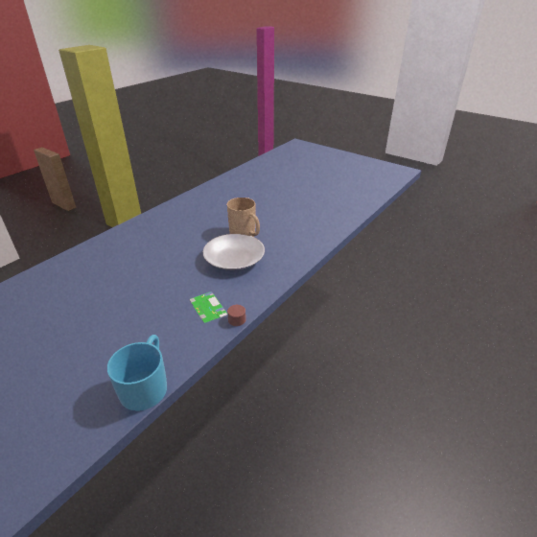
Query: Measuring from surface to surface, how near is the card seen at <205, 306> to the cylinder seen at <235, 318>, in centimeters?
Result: 1.0 cm
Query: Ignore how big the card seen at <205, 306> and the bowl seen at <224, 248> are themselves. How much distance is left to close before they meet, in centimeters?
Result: 6.5 cm
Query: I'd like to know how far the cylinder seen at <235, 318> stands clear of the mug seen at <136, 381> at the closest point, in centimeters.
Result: 14.8 cm
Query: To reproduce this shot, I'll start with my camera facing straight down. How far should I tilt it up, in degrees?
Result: 53°
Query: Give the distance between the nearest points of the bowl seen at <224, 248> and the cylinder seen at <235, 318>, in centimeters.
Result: 12.5 cm
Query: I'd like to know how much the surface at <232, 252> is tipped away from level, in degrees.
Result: 2°
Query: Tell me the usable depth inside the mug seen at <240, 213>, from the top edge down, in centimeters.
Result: 8.9 cm
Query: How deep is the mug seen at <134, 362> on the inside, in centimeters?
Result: 7.1 cm
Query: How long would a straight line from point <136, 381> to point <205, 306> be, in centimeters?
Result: 22.3 cm
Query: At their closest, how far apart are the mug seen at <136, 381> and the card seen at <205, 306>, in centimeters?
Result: 11.6 cm
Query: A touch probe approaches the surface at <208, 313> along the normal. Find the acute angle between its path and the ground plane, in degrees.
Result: 90°
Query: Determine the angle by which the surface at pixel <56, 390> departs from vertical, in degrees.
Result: 90°
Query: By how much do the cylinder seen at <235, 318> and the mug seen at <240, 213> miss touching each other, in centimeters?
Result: 26.9 cm
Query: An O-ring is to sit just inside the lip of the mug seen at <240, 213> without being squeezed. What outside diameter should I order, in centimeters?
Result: 7.2 cm
